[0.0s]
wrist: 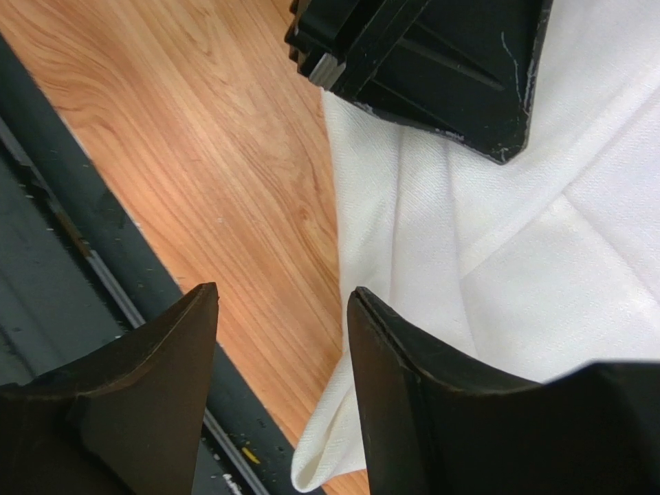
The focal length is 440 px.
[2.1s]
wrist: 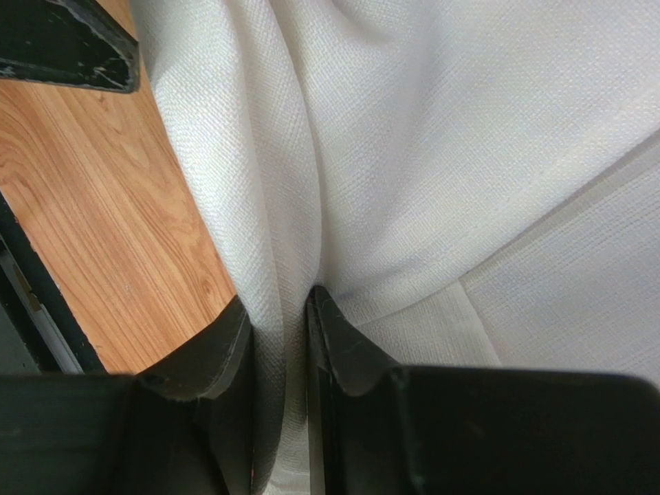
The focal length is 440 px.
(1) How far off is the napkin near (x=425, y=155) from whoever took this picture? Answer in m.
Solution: about 0.131 meters
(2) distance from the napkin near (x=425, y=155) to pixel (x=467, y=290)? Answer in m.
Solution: about 0.042 meters
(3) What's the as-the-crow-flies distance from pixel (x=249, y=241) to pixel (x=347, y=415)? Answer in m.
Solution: about 0.053 meters
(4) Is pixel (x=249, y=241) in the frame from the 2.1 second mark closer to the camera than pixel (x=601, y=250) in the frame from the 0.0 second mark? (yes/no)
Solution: yes
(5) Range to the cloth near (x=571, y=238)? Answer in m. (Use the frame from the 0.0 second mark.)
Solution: about 0.206 meters
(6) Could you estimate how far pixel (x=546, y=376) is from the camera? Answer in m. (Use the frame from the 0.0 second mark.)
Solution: about 0.218 meters
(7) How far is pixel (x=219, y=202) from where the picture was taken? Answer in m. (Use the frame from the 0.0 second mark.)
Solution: about 0.213 meters
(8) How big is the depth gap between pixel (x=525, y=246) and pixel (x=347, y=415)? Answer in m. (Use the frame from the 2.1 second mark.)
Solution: about 0.064 meters
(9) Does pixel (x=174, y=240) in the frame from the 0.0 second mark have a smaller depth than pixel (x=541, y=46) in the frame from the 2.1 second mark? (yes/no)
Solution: no
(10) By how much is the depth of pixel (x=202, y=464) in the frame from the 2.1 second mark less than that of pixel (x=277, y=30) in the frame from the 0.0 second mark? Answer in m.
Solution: 0.135 meters
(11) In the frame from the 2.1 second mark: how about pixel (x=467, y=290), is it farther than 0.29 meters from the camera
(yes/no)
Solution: no
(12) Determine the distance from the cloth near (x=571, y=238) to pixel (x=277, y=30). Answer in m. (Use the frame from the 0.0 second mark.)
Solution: about 0.161 meters
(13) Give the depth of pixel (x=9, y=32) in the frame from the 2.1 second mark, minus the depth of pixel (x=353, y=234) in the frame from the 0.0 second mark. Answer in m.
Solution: -0.127 meters
